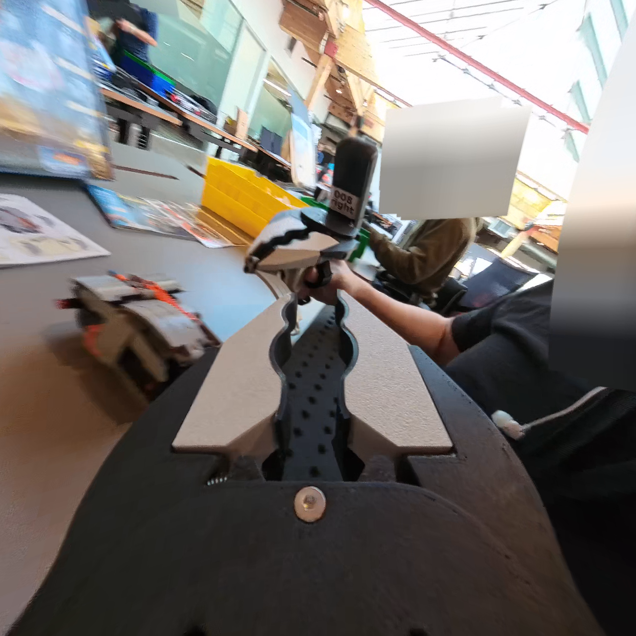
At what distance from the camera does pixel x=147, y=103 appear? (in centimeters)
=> 186.0 cm
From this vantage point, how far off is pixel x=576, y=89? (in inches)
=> 184.5 in
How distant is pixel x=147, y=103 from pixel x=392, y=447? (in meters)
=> 2.648 m
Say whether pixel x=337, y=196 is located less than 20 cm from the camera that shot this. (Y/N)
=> N
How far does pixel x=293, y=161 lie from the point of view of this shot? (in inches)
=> 51.3 in
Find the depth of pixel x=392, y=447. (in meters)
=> 0.064 m
